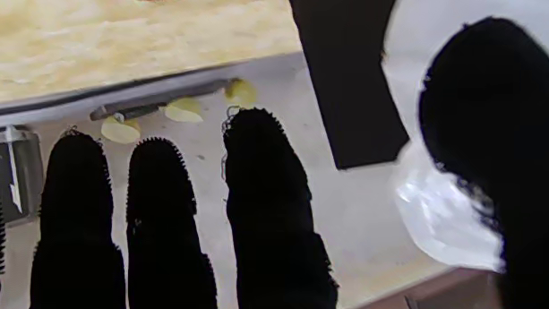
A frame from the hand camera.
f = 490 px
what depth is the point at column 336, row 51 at ~358 millimeters
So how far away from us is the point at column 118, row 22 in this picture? ~348 millimeters
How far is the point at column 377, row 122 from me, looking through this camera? ~340 millimeters
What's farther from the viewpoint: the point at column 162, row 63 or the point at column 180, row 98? the point at column 180, row 98
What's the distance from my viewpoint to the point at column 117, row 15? ~334 millimeters
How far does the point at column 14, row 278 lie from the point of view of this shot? ~487 millimeters
